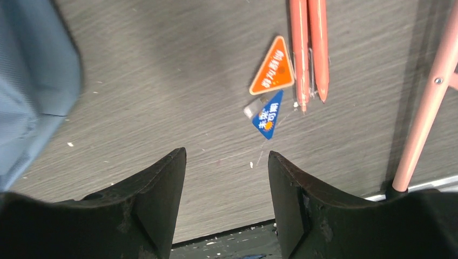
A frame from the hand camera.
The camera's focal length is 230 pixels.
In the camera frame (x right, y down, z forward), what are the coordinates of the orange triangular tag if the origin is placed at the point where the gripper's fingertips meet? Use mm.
(38, -58, 38)
